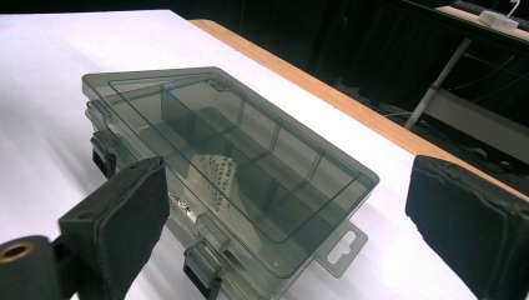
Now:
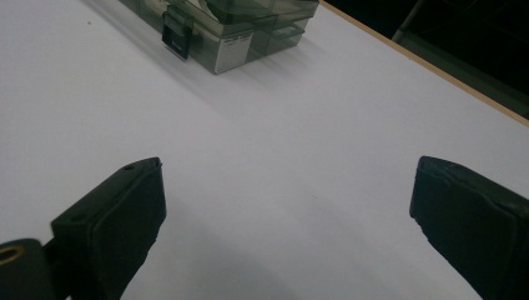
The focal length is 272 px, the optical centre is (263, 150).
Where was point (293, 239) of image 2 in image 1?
out of view
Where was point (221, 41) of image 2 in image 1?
out of view
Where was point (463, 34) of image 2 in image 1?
[503, 89]
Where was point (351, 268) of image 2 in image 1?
out of view
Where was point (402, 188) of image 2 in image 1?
out of view
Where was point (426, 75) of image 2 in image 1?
hidden
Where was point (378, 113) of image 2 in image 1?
out of view
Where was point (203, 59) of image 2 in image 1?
out of view
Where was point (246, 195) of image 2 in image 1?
out of view
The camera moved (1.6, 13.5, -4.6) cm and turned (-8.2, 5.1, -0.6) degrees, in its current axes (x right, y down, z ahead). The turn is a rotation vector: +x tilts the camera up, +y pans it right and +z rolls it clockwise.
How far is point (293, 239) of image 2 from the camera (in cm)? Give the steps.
Same point in image 1: out of view, so can't triangulate
Estimated depth ≈ 14.0 cm
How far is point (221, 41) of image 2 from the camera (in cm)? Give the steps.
Same point in image 1: out of view, so can't triangulate
Estimated depth ≈ 18.9 cm
